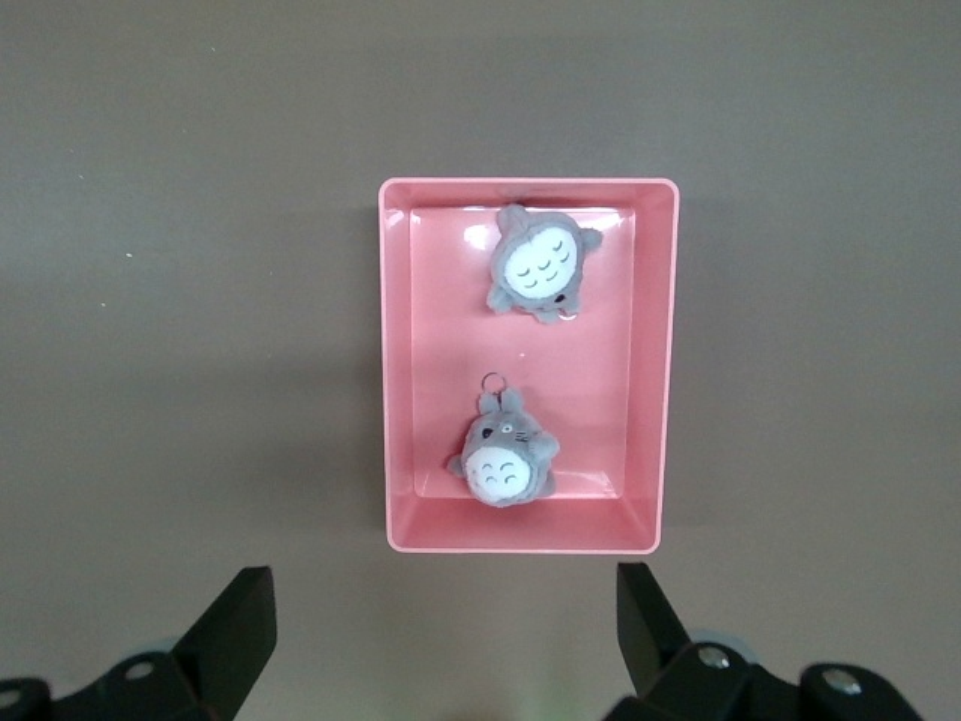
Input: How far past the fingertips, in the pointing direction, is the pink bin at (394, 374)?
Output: 35.8 centimeters.
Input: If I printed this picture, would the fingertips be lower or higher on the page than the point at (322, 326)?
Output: Lower.
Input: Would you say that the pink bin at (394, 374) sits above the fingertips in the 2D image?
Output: Yes.
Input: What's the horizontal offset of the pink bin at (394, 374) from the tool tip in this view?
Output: 6.6 centimeters left.
